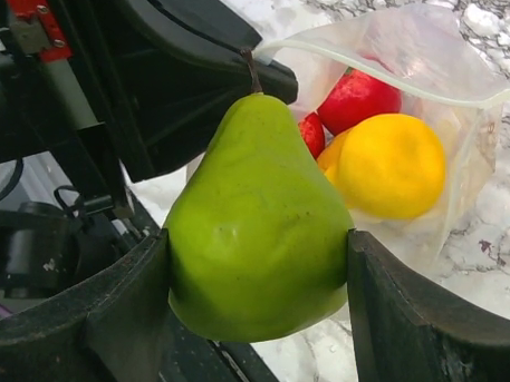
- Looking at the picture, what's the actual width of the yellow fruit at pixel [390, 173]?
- 6.9 cm
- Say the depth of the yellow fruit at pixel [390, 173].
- 26.4 cm
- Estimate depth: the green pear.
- 12.8 cm
